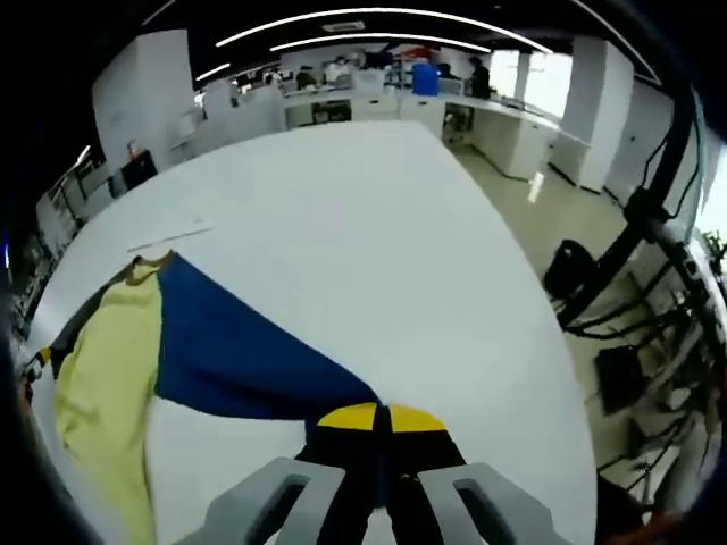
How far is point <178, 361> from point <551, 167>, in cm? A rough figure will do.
approx 434 cm
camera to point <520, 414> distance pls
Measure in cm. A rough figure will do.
It's roughly 14 cm from the lens.
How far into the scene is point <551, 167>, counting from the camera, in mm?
Maybe 2660 mm.
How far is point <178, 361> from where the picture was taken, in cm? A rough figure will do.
The depth is 16 cm.
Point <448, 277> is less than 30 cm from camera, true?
yes
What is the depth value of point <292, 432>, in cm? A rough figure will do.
It's about 14 cm away.
